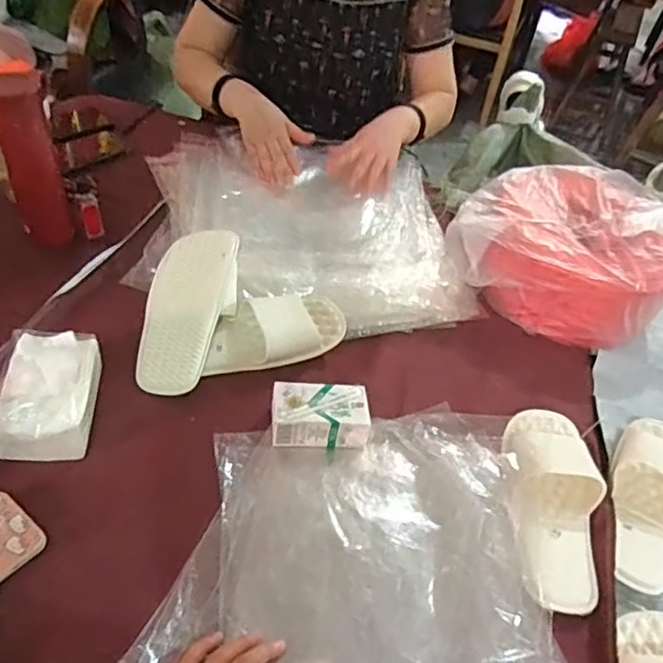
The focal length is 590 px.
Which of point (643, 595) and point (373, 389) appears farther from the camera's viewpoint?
point (373, 389)

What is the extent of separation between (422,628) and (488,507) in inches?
5.67

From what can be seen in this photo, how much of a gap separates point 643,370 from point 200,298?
0.599 meters

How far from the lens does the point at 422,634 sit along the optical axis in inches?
20.32

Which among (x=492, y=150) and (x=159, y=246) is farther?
(x=492, y=150)

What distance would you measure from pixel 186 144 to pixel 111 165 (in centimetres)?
12.7

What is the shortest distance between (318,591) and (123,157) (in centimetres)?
79.7

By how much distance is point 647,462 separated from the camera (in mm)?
682

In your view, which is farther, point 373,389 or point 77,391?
point 373,389

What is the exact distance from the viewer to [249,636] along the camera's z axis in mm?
495

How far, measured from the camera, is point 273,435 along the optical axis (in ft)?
2.118

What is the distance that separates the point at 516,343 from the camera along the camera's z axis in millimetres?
825

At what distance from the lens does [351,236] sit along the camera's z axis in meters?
0.914

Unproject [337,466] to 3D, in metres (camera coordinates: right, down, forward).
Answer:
(0.007, 0.151, 0.635)

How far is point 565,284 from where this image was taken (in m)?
0.783

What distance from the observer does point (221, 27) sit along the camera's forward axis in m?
1.082

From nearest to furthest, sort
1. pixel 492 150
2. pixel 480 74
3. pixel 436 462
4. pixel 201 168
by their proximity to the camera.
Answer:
pixel 436 462, pixel 201 168, pixel 492 150, pixel 480 74

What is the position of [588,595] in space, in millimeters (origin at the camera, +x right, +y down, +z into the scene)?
(257, 265, 560)

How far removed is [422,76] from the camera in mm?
1122

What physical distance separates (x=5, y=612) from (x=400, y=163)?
87.3cm

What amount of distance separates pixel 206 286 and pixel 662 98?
2094 millimetres

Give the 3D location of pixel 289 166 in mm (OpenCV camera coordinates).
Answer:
(-68, -262, 988)

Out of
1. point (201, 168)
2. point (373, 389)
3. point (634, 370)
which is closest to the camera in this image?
point (373, 389)
